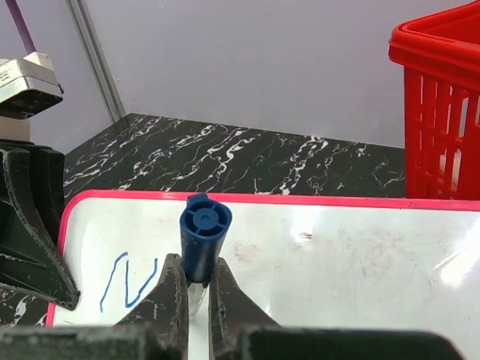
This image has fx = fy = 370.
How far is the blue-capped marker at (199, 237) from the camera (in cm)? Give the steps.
True size ~ 1.1 cm
Edges: (181, 231), (221, 245)
Size in the image = sqrt((221 - 181)**2 + (245 - 231)**2) = 42 px
Depth = focal length * true size / size in the image = 370 * 1.1 / 42 = 9.7 cm
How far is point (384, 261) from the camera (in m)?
0.20
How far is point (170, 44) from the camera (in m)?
0.74
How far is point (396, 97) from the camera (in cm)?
55.4
